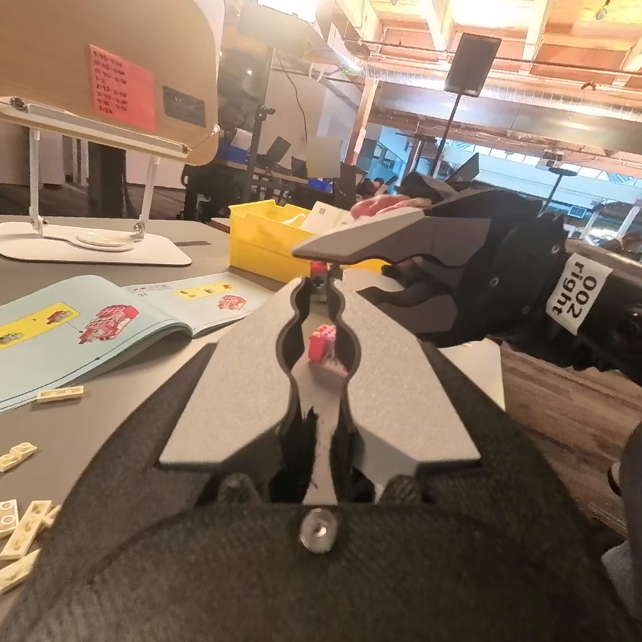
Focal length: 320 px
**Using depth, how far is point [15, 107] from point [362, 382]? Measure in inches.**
19.1 inches

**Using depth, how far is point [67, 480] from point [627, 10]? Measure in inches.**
239.2 inches

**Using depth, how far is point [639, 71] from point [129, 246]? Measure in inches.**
246.5 inches

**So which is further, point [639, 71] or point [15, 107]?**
Point [639, 71] is the farther one.

